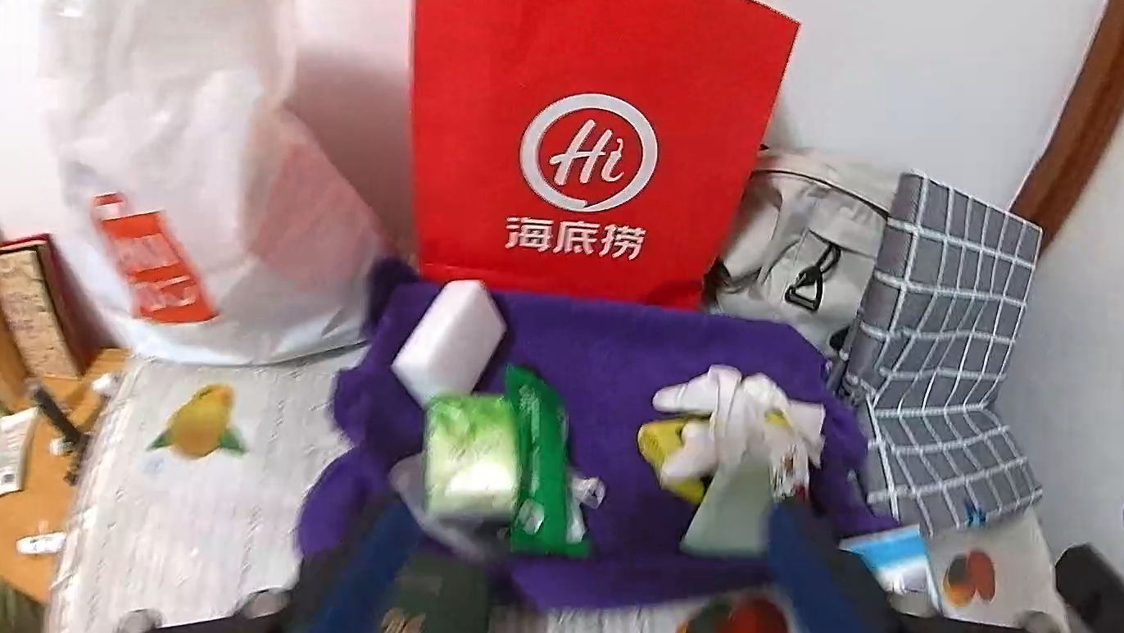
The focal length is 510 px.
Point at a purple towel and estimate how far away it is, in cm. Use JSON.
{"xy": [607, 354], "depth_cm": 39.1}
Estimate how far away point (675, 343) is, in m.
0.40
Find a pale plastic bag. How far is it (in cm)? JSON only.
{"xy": [216, 239], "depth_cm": 21.0}
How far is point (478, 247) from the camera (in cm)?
34.7
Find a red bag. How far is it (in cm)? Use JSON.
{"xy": [589, 107], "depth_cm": 27.0}
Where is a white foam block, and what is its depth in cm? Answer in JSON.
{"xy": [448, 351], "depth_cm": 31.4}
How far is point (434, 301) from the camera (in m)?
0.36
